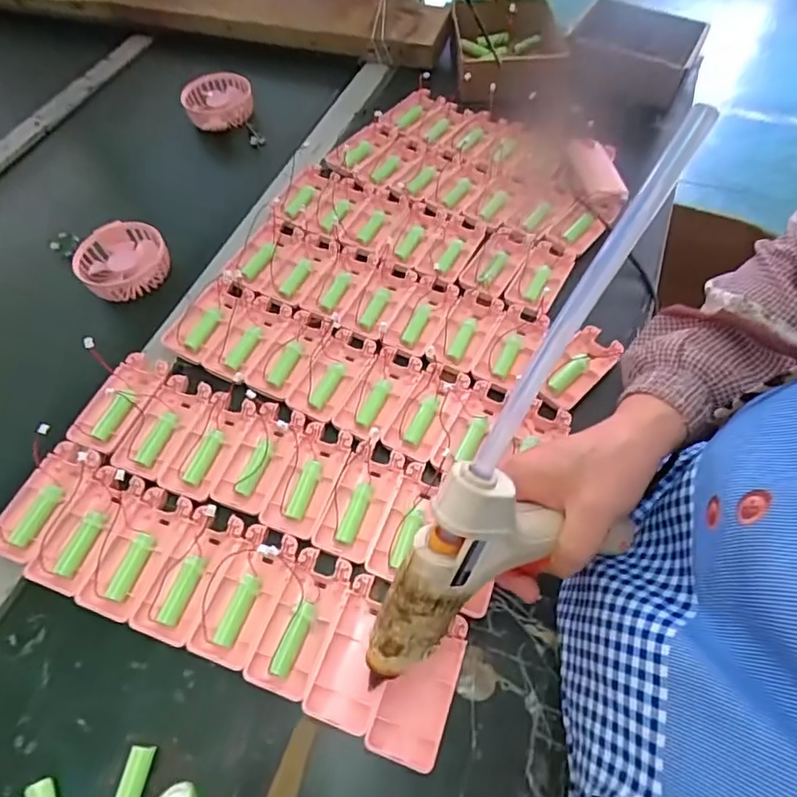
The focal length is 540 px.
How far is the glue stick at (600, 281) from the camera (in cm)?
25.0
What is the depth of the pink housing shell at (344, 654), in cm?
37.6
